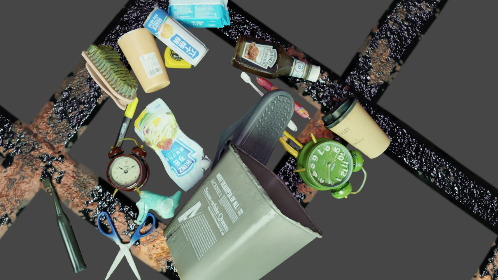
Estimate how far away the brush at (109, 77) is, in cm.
77.0
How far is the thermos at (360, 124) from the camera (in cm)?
77.7
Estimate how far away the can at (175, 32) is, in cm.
75.6
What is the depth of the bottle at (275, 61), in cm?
80.1
